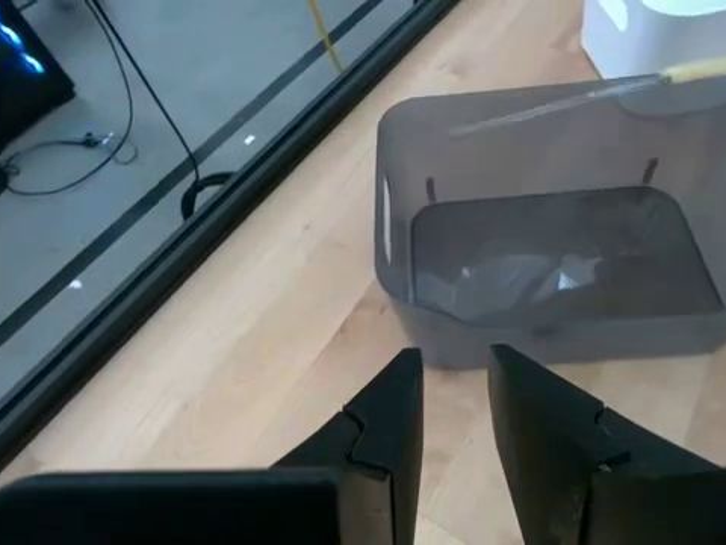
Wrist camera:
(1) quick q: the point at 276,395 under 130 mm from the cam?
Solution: no
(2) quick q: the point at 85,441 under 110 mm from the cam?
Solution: no
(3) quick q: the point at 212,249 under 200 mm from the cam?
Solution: no
